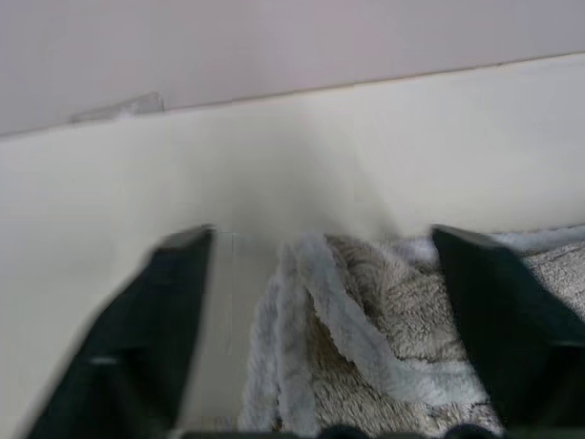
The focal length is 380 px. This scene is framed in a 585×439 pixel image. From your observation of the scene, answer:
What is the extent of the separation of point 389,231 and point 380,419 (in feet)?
0.25

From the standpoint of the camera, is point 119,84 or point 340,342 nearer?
point 340,342

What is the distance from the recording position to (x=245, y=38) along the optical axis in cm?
19.9

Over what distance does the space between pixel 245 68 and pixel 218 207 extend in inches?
3.24

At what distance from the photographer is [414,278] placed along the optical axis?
11.5cm

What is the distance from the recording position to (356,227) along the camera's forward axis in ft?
0.49

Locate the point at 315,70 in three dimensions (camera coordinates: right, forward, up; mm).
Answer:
(12, 194, 77)

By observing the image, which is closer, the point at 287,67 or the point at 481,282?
the point at 481,282

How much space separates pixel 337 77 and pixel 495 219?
102 mm

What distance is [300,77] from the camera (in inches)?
7.50

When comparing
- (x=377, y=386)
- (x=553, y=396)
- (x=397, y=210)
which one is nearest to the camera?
(x=553, y=396)

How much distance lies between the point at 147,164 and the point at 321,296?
9.8 centimetres

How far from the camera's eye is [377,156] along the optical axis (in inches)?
6.73

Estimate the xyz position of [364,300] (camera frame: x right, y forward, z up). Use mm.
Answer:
(21, 110, -24)

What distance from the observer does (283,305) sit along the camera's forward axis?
0.346 ft

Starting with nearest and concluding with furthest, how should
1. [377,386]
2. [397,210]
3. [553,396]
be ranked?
[553,396]
[377,386]
[397,210]

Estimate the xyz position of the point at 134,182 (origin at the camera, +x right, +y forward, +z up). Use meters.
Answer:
(-0.065, 0.153, 0.015)

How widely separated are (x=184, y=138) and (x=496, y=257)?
13.3 centimetres

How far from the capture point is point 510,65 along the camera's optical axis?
21.2cm

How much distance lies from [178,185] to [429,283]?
10.3 cm

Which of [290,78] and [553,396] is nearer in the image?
[553,396]

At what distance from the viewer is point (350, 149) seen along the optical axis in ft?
0.56

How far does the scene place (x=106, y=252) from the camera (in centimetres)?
13.8
